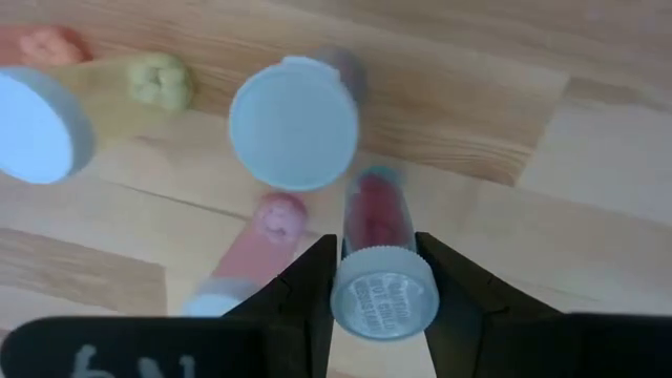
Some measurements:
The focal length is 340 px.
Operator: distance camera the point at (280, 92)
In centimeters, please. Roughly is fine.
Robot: about 6cm
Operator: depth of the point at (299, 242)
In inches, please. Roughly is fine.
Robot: about 6in
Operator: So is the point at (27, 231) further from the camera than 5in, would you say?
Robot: yes
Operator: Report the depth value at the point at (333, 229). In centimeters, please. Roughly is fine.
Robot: about 15cm
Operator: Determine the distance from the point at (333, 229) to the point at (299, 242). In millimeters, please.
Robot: about 18mm
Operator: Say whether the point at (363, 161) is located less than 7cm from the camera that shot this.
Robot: no
